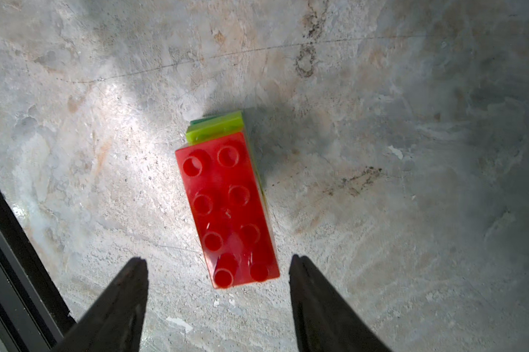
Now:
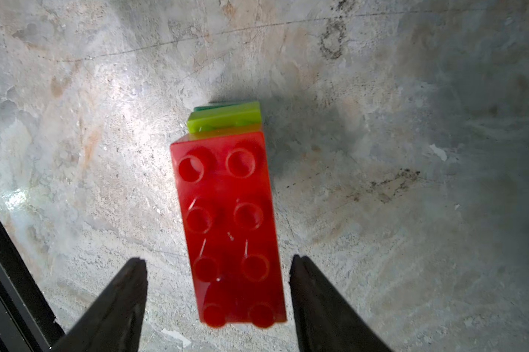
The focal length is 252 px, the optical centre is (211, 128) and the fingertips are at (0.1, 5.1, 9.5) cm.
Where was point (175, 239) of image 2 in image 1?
[177, 235]
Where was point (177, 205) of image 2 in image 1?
[179, 204]
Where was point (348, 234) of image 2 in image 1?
[325, 224]
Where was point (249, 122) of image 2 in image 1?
[235, 127]
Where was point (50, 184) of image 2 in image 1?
[65, 189]
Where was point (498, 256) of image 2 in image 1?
[449, 238]
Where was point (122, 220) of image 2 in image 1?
[130, 219]
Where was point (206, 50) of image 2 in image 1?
[201, 71]
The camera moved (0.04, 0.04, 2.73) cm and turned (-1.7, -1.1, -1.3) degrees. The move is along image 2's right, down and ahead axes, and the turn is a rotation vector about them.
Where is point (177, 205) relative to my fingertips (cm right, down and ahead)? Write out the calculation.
Match in image 1: (179, 204)
Lens distortion: small
Without the rotation = (179, 204) rotated by (1.7, 1.1, 1.3) degrees = (183, 195)
Parallax in y = 195 - 205 = -10 px
Pixels from centre = 195 - 128 = 67 px
Depth = (focal length * move down - pixels from centre * move ahead) / parallax = (252 * 0.04 - 67 * 2.73) / (-10) = (10.08 - 182.91) / (-10) = -172.83 / (-10) = 17.3 cm
Right of the camera: about -2.3 cm
Down from the camera: about 4.9 cm
Offset = (right, down, depth) - fingertips = (-2.3, 4.9, 17.3) - (0.1, 5.1, 9.5) = (-2.4, -0.2, 7.8) cm
If I closed now, would that point be between the fingertips? no
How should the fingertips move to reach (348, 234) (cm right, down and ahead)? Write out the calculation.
Match in image 1: (325, 224)
Lens distortion: small
Without the rotation = (325, 224) rotated by (1.7, 1.1, 1.3) degrees = (327, 219)
Parallax in x = 327 - 348 = -21 px
Pixels from centre = 327 - 211 = 116 px
Depth = (focal length * move right - pixels from centre * move ahead) / parallax = (252 * 0.04 - 116 * 2.73) / (-21) = (10.08 - 316.68) / (-21) = -306.6 / (-21) = 14.6 cm
Right of the camera: about 8.0 cm
Down from the camera: about 5.7 cm
Offset = (right, down, depth) - fingertips = (8.0, 5.7, 14.6) - (0.1, 5.1, 9.5) = (7.9, 0.6, 5.1) cm
If I closed now, would that point be between the fingertips? no
